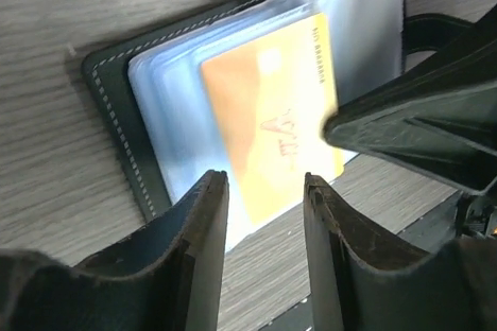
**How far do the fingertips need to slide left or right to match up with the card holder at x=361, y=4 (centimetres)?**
right 4.3 cm

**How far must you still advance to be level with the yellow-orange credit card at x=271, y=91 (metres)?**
0.037 m

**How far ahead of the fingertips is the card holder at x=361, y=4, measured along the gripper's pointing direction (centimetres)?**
8.1 cm

